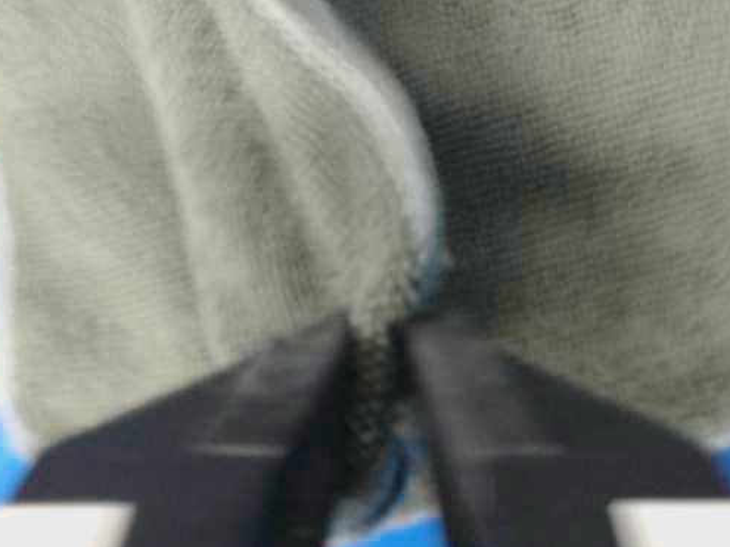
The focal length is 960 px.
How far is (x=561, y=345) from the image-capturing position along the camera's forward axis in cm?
19.6

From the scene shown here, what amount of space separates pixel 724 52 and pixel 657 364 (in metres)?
0.07

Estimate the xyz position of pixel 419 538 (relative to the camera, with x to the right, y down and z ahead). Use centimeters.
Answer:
(1.2, 5.9, 21.0)

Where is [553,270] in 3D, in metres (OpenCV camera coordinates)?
(0.039, -0.001, 0.197)

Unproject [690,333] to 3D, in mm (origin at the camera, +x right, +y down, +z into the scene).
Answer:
(67, 12, 194)

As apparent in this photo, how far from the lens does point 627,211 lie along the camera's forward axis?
0.645 feet

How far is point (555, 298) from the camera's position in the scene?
197 millimetres

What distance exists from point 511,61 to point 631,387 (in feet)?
0.24

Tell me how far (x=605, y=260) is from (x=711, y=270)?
22mm

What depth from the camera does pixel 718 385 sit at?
0.630ft

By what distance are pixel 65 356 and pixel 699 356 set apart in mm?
139

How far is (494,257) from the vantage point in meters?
0.20

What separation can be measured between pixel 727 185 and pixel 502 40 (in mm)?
56

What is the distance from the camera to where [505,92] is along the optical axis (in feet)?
0.66

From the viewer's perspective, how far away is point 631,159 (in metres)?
0.20

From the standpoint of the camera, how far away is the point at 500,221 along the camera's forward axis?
0.652ft

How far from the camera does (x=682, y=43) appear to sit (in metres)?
0.20
